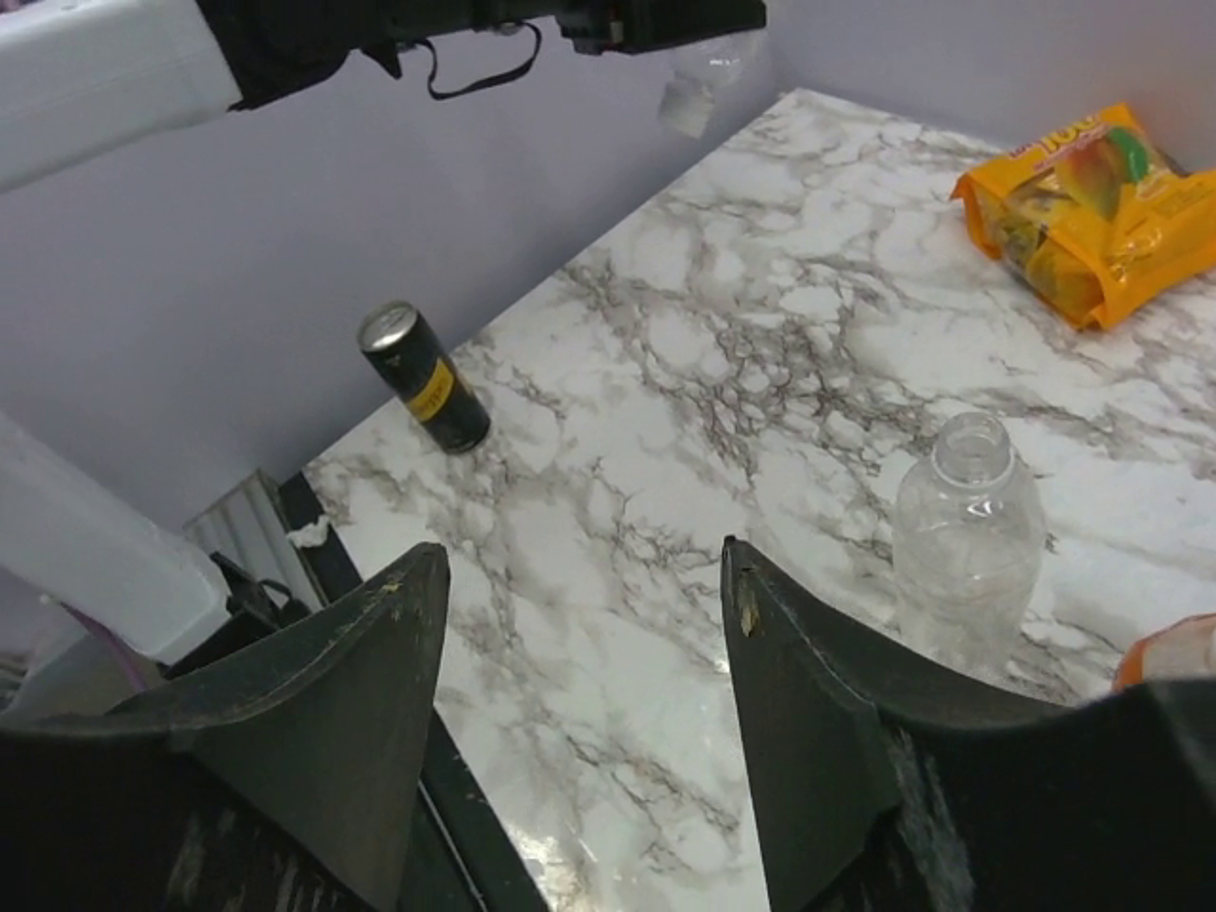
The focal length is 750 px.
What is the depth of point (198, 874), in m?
0.06
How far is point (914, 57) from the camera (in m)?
0.72
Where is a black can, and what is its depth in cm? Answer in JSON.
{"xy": [399, 341], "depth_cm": 57.7}
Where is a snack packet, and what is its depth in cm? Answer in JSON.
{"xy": [1087, 209], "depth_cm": 53.1}
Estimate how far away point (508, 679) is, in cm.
53.8
